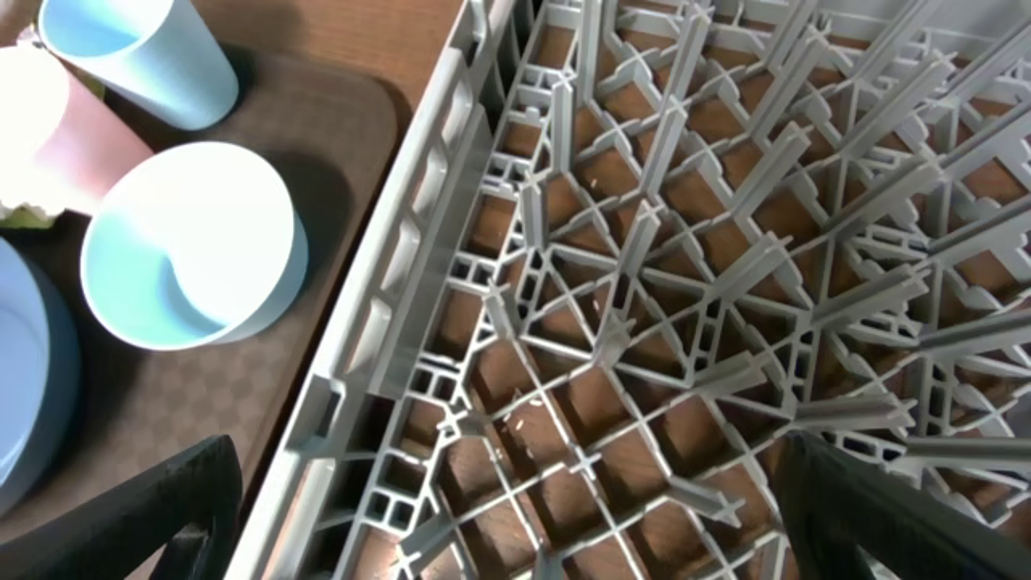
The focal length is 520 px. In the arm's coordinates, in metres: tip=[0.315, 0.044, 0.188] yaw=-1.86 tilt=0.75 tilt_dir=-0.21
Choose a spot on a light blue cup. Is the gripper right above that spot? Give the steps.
Light blue cup: at (195, 244)
Where the gripper would land: (540, 467)
Gap right in the picture ≈ -0.215 m
Gap up in the picture ≈ 0.131 m
Picture right, in the arm's axes = (cos(yaw), sin(yaw)) = (cos(-1.86), sin(-1.86)) = (-0.285, -0.958)
Picture up, in the arm's axes = (-sin(yaw), cos(yaw)) = (0.958, -0.285)
Move = gap right * picture right + gap up * picture up = -0.215 * (-0.285, -0.958) + 0.131 * (0.958, -0.285) = (0.187, 0.169) m
Target = tip + move = (0.315, 0.044) + (0.187, 0.169) = (0.502, 0.213) m
Distance to move = sqrt(0.187^2 + 0.169^2) = 0.252 m
Lined up (within 0.02 m)? 0.252 >= 0.02, so no
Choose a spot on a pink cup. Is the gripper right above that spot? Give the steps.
Pink cup: at (73, 150)
Where the gripper would land: (540, 467)
Gap right in the picture ≈ -0.245 m
Gap up in the picture ≈ 0.159 m
Picture right, in the arm's axes = (cos(yaw), sin(yaw)) = (cos(-1.86), sin(-1.86)) = (-0.285, -0.958)
Picture up, in the arm's axes = (-sin(yaw), cos(yaw)) = (0.958, -0.285)
Move = gap right * picture right + gap up * picture up = -0.245 * (-0.285, -0.958) + 0.159 * (0.958, -0.285) = (0.222, 0.189) m
Target = tip + move = (0.315, 0.044) + (0.222, 0.189) = (0.537, 0.233) m
Distance to move = sqrt(0.222^2 + 0.189^2) = 0.292 m
Lined up (within 0.02 m)? 0.292 >= 0.02, so no
